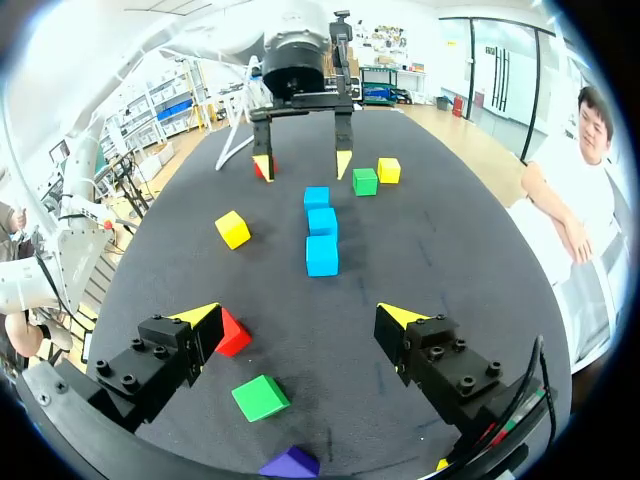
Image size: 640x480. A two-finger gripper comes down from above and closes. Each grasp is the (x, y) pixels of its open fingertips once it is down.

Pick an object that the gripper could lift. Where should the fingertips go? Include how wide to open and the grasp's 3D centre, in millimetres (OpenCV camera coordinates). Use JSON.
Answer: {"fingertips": [[217, 245], [251, 224]], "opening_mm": 52, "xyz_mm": [-92, 3, 261]}

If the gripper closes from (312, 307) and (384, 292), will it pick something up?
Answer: No

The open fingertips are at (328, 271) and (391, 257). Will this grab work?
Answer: No

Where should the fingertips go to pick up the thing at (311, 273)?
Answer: [[299, 262], [346, 259]]

